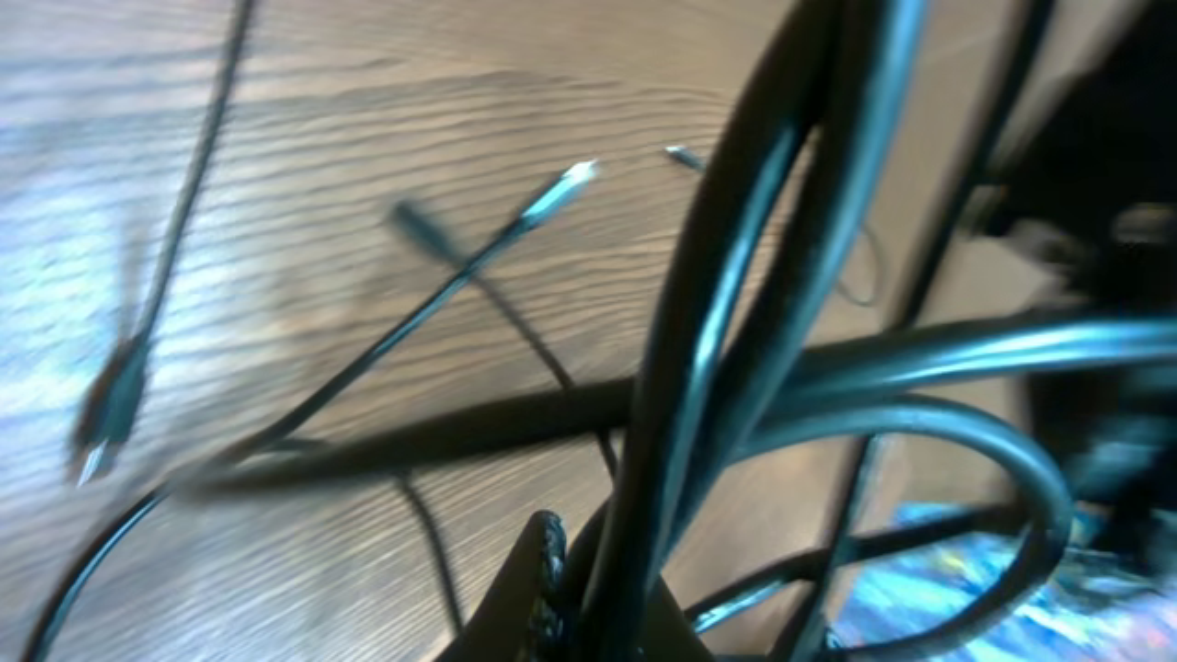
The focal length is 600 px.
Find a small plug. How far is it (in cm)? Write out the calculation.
Location: (116, 392)
Edges: (86, 483), (135, 336)
Size in pixels = √((135 - 86)² + (483 - 336)²) = 155 px
True size ≈ 5.2 cm
Distance = focal length × true size / size in pixels = 600 × 5.2 / 155 = 20.1 cm
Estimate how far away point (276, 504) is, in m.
0.243
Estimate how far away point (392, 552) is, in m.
0.276
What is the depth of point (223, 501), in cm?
22.9
